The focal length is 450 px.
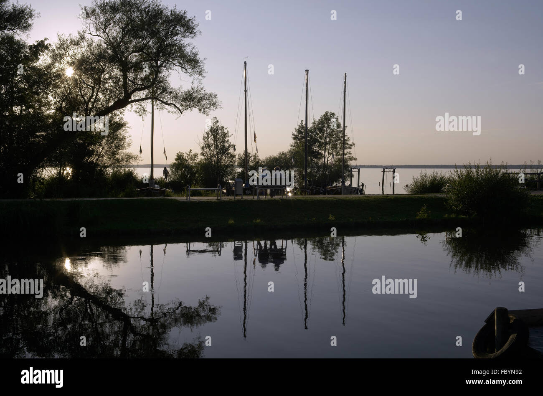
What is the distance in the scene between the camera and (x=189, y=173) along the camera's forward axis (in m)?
40.0

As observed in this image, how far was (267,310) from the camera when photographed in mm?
10250

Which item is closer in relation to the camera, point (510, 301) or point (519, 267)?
point (510, 301)

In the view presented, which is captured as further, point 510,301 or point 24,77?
point 24,77

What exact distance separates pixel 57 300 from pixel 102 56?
21669 millimetres

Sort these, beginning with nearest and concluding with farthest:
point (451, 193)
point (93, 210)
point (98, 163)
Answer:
point (93, 210) → point (451, 193) → point (98, 163)

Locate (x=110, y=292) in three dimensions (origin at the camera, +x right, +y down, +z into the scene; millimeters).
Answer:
(-4188, 2444, 11758)

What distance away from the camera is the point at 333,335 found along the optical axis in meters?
8.61

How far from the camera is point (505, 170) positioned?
1025 inches

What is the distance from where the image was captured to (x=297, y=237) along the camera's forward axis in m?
21.3

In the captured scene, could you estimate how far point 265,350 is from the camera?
792cm

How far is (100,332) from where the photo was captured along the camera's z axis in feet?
29.0

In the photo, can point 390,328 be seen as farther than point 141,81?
No

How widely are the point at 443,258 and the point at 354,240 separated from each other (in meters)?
4.78

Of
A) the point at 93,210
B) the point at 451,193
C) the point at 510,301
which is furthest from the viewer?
the point at 451,193

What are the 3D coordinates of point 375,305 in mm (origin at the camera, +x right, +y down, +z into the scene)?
(2423, 2520, 10578)

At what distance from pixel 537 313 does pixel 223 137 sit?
130 feet

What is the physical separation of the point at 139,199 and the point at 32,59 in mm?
10938

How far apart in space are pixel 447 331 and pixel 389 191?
5658 centimetres

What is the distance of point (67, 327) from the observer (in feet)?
29.9

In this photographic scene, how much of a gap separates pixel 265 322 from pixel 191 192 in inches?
1058

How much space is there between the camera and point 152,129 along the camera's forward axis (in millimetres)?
37406

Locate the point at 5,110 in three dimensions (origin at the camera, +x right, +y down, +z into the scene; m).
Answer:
(-15.57, -5.13, 26.55)
